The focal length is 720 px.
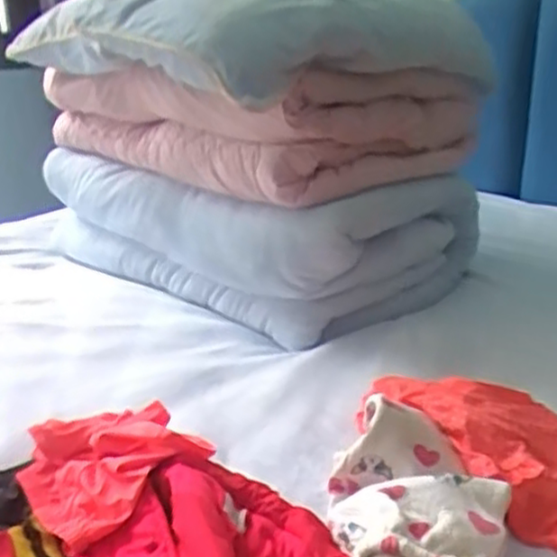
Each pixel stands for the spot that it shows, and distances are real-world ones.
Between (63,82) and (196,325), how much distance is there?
1.925 ft

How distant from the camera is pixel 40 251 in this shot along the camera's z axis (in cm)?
162.1

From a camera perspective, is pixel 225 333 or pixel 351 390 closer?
pixel 351 390

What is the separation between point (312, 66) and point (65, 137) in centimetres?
73.7

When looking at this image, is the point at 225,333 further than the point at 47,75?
No

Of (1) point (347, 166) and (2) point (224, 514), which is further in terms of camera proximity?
(1) point (347, 166)

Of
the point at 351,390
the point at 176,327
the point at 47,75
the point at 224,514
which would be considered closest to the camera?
the point at 224,514

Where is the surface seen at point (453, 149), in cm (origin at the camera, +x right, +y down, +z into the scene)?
(30.9, -22.8, 129.5)

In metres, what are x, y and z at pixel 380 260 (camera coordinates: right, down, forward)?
(0.178, -0.032, 1.263)

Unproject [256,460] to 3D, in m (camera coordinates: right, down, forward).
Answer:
(-0.029, 0.236, 0.932)

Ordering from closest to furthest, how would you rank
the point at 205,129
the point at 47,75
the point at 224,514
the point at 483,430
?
the point at 224,514, the point at 483,430, the point at 205,129, the point at 47,75

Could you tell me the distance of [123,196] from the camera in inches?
56.57

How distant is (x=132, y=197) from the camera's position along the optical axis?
1418 mm

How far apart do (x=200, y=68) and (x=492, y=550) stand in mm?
734

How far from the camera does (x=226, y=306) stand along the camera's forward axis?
1.39 metres

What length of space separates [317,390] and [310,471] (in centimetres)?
17.5

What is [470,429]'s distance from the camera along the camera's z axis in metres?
0.81

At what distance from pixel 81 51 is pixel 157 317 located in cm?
49.5

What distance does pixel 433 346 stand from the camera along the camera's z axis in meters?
1.23

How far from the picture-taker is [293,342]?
1252mm

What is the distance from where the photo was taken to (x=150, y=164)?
1342 mm

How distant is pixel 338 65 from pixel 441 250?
0.41 m

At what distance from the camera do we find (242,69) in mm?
1022
